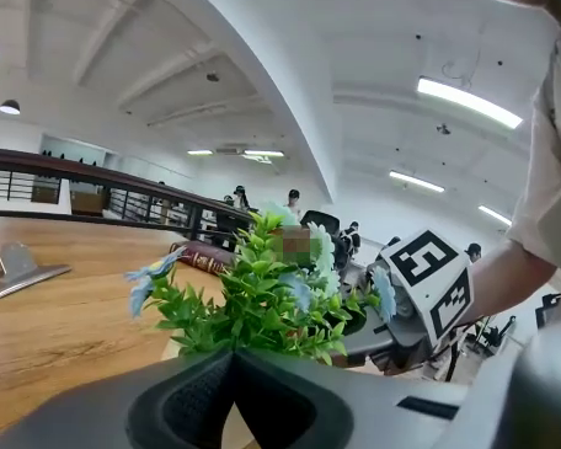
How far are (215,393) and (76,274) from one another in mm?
327

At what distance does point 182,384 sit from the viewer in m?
0.048

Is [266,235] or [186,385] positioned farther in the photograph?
[266,235]

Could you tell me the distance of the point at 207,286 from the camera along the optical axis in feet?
1.214

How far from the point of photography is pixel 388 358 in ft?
0.501

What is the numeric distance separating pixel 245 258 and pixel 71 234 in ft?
1.910

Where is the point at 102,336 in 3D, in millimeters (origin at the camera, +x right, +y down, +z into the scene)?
(-186, 116, 116)

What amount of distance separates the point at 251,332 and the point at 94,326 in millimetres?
194

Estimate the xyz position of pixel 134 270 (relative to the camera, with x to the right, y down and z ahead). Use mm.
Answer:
(-297, 86, 298)

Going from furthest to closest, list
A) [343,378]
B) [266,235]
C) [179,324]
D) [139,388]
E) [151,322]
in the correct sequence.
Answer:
[151,322], [266,235], [179,324], [343,378], [139,388]

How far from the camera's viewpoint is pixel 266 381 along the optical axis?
0.214 ft

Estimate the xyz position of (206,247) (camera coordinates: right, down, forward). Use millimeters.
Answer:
(-229, 69, 540)

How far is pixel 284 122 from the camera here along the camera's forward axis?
2108 mm

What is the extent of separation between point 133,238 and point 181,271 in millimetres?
286

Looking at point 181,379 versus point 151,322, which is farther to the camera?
point 151,322

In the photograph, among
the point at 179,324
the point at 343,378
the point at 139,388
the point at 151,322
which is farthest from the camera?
the point at 151,322

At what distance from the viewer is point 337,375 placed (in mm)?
62

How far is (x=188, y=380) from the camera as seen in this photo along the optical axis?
2.00 inches

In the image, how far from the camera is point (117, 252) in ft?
1.124

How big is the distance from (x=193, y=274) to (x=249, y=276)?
1.166ft

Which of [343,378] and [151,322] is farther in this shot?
[151,322]

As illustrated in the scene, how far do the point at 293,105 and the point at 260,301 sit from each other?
2232 millimetres

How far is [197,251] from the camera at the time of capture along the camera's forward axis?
470 mm
